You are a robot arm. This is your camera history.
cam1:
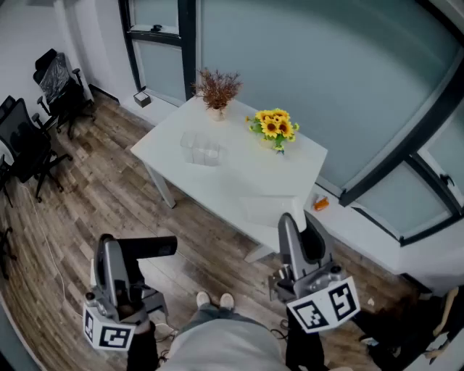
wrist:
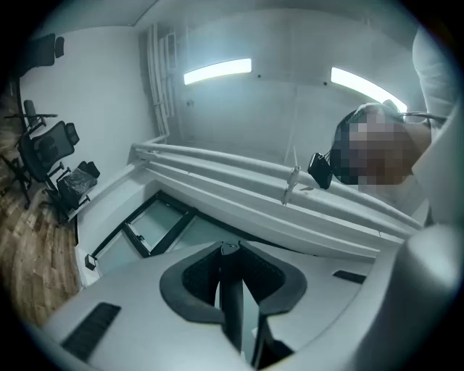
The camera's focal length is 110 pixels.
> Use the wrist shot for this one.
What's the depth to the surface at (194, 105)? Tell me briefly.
About 1.96 meters.
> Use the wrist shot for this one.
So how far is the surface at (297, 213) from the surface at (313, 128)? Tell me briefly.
Around 1.31 meters.
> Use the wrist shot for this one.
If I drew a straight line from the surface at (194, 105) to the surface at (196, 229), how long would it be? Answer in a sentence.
My estimate is 2.40 meters.
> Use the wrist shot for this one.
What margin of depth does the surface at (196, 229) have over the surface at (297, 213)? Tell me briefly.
0.35 meters behind.
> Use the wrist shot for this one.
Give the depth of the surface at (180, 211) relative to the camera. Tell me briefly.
1.56 meters, roughly.
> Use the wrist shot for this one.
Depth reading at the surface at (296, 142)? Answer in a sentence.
The surface at (296, 142) sits about 1.55 meters away.
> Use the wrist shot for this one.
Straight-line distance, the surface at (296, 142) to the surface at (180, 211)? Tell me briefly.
2.12 meters
